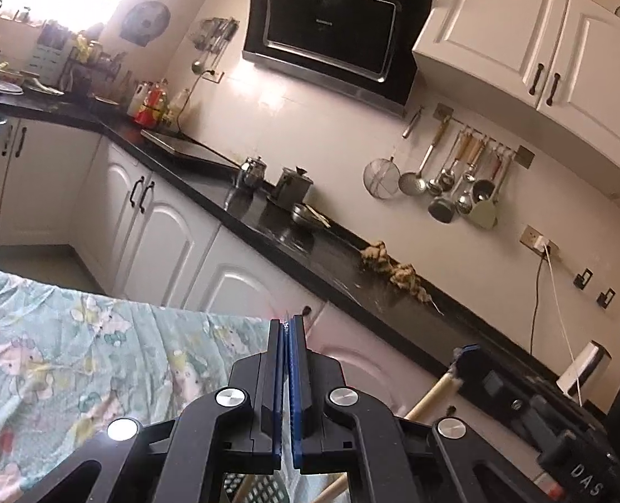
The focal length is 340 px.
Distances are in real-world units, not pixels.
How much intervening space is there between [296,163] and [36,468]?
1.430 meters

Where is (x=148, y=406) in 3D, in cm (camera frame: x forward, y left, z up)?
(43.2, 23.6, -23.3)

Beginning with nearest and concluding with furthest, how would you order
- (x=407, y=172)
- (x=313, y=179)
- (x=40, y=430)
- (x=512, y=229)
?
1. (x=40, y=430)
2. (x=512, y=229)
3. (x=407, y=172)
4. (x=313, y=179)

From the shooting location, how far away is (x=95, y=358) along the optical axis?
44.9 centimetres

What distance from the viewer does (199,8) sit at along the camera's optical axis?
171.8cm

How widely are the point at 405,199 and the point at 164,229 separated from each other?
90.2cm

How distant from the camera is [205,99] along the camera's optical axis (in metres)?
1.707

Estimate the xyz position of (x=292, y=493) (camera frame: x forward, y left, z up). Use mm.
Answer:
(418, 18, -362)

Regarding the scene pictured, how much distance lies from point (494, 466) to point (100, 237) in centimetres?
154.0

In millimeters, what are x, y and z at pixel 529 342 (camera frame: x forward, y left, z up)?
(1101, -860, -348)

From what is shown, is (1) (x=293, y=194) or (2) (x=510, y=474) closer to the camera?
(2) (x=510, y=474)

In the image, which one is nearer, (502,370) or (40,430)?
(502,370)

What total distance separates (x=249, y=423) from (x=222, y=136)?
69.25 inches

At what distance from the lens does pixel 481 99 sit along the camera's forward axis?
102.1 centimetres

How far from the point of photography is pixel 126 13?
1.373 m

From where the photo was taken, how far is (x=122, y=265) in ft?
4.005

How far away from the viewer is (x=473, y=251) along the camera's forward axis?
119.8cm

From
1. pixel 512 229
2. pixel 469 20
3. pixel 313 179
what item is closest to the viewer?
pixel 469 20

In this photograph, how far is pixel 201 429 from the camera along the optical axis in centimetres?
6.5

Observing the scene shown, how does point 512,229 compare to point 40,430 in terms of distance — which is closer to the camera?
point 40,430

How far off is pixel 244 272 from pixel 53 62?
1.555 metres

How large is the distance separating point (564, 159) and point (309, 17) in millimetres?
1171

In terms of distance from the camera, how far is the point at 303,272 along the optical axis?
2.817 feet
